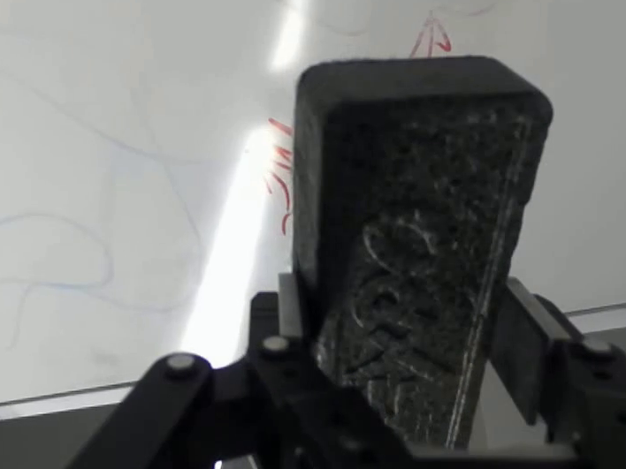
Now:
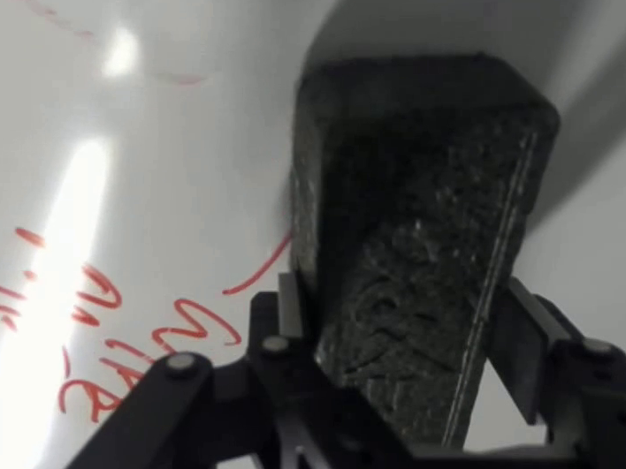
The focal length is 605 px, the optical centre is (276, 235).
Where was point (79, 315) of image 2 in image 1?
[292, 168]
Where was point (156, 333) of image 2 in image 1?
hidden
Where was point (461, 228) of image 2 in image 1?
moved
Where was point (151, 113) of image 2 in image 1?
[331, 52]
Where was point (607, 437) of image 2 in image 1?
on the gripper
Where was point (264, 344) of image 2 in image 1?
on the gripper
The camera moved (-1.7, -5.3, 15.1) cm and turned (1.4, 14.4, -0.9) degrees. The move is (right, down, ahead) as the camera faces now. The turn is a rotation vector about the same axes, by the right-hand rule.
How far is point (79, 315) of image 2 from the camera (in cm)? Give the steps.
Same point in image 1: (292, 168)
Lens distortion: small
Corrected for the turn = (292, 168) rotated by (-1.4, -14.4, 0.9) degrees = (139, 181)
Shift in y = 181 − 315 = -134 px
Pixels from centre = 181 − 235 = -54 px
Depth = (focal length × move down − pixels from centre × move ahead) ÷ shift = (605 × (-5.3) − (-54) × 15.1) ÷ (-134) = (-3206.5 − (-815.4)) ÷ (-134) = -2391.1 ÷ (-134) = 17.8 cm
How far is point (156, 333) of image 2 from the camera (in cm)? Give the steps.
Same point in image 1: hidden, so can't triangulate
Estimated depth ≈ 18.5 cm
